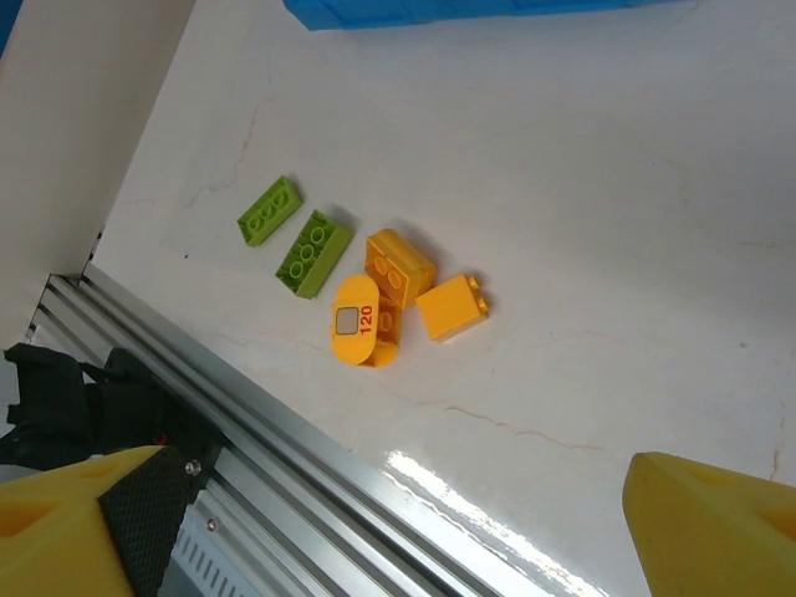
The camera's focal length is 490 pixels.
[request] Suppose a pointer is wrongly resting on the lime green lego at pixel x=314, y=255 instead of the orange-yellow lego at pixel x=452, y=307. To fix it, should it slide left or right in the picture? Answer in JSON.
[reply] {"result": "right"}
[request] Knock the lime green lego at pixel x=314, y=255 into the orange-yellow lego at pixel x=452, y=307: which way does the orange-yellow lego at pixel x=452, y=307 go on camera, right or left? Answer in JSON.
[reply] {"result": "right"}
